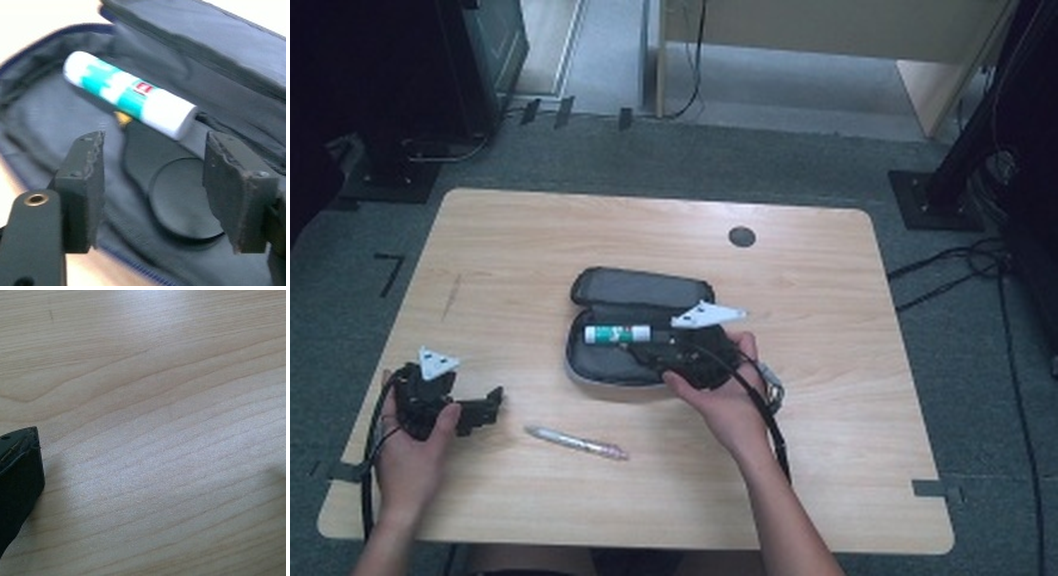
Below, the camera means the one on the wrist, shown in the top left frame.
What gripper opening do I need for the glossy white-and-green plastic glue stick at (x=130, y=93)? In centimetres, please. 2.4 centimetres
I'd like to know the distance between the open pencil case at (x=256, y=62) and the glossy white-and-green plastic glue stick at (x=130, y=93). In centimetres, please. 7.9 centimetres
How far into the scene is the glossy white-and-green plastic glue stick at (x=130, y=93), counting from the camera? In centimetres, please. 17.8 centimetres
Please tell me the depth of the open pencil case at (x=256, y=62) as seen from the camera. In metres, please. 0.163 metres
